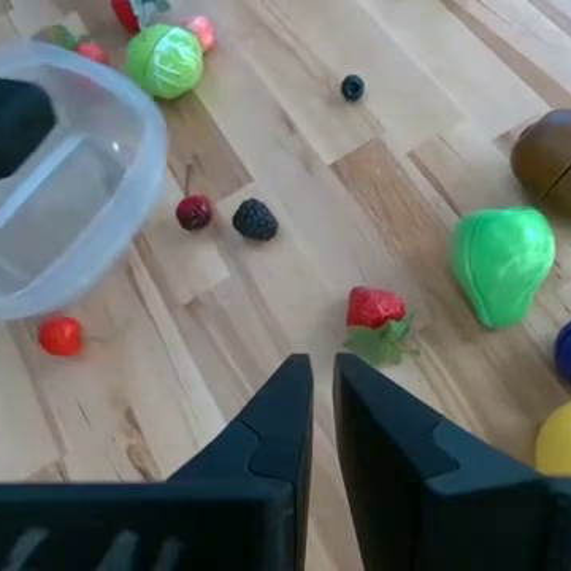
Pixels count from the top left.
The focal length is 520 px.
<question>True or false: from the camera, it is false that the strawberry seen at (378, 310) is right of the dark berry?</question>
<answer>False</answer>
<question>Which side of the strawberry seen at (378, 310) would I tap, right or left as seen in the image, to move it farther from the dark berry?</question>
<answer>Left</answer>
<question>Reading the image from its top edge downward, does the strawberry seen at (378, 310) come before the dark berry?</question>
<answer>No</answer>
